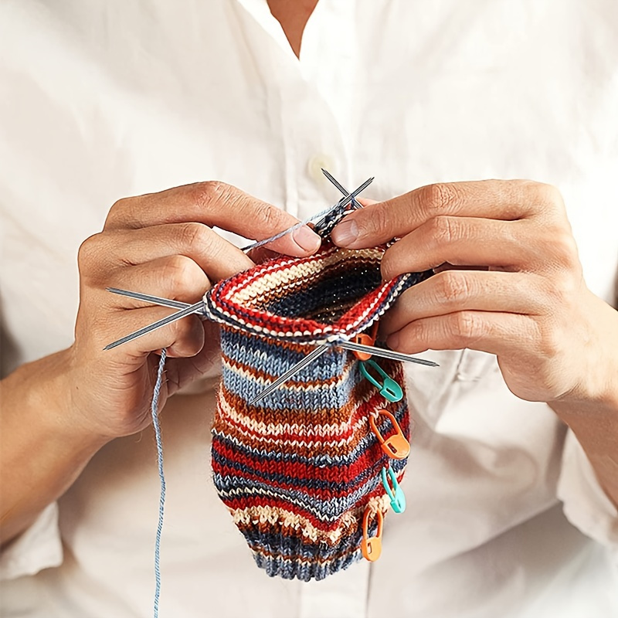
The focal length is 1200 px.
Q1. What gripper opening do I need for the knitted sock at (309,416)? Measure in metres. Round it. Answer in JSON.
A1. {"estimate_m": 0.08}

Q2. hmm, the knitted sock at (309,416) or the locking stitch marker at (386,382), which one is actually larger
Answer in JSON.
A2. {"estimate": "knitted sock"}

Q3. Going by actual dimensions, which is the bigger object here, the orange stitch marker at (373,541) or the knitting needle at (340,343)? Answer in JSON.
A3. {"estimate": "knitting needle"}

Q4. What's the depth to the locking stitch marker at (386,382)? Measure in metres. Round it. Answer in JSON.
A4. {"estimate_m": 0.52}

